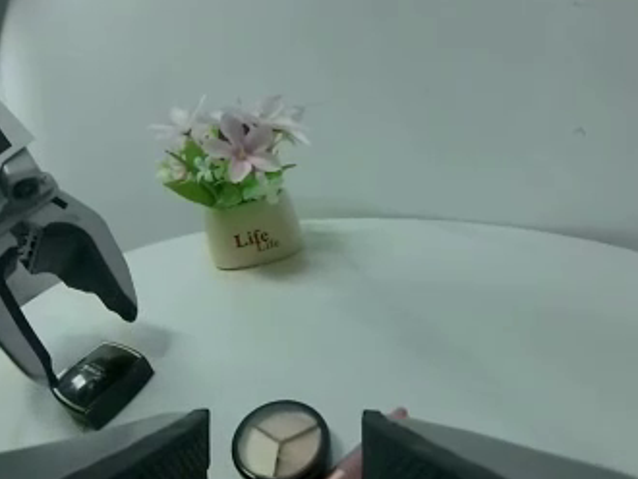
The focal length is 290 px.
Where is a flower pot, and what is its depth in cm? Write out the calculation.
Position in the image: (250, 234)
Opposite edges: (210, 242), (299, 222)
Apparent size = sqrt((299 - 210)**2 + (242 - 222)**2) = 91 px
Real size ~ 11.0 cm
Distance from the camera = focal length * real size / apparent size = 290 * 11.0 / 91 = 35.1 cm
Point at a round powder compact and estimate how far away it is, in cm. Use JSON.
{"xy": [279, 449], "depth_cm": 12.9}
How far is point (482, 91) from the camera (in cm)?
27.7
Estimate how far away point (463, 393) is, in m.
0.152
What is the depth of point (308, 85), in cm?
39.8
